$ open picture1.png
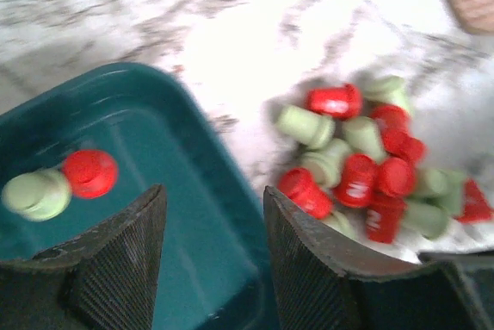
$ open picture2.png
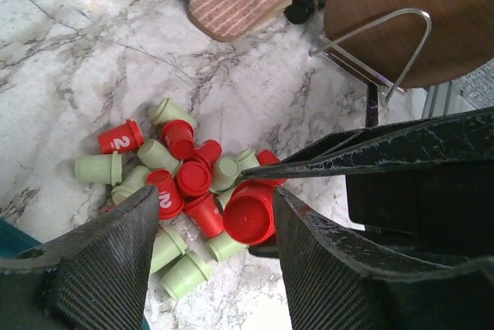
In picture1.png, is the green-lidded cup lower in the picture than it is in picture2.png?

no

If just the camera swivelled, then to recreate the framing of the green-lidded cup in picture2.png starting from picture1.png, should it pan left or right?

right

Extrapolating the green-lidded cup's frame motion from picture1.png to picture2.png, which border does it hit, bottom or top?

bottom

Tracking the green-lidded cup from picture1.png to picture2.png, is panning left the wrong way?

no

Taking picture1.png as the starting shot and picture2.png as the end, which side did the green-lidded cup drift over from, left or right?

right

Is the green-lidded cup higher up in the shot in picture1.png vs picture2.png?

yes

